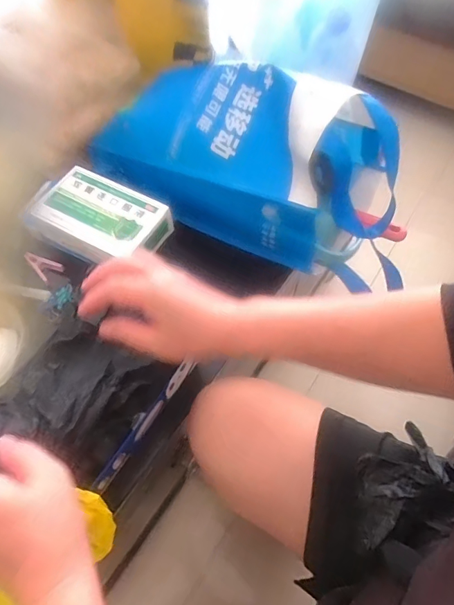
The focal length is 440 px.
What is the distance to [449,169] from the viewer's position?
1.313 m

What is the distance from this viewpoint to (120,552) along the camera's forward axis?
0.670 m

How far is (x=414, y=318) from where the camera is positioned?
0.313m

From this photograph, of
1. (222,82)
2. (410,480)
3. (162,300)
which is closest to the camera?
(162,300)

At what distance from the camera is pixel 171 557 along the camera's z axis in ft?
3.546

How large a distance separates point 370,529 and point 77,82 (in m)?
0.596

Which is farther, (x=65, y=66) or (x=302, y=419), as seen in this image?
(x=65, y=66)

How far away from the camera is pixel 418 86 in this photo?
4.145 feet

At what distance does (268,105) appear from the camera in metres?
0.497

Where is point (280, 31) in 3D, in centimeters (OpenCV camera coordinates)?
(7.3, -37.1, 60.1)

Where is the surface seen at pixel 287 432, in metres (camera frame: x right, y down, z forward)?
(0.059, 0.127, 0.430)

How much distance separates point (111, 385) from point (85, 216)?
0.672 ft

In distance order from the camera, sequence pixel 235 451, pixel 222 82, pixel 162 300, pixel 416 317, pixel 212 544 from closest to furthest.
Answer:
pixel 416 317, pixel 162 300, pixel 235 451, pixel 222 82, pixel 212 544

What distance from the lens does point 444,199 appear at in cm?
133.1

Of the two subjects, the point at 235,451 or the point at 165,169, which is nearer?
the point at 235,451

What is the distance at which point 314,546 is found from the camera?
1.418ft

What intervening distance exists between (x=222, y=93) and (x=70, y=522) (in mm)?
467

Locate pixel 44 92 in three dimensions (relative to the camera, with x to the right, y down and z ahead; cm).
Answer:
(-22.6, -26.0, 54.3)

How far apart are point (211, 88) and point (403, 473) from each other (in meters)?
0.467

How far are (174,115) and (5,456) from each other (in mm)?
419

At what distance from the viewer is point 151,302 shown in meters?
0.345

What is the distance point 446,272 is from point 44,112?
48.21 inches

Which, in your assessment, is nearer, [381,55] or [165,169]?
[165,169]
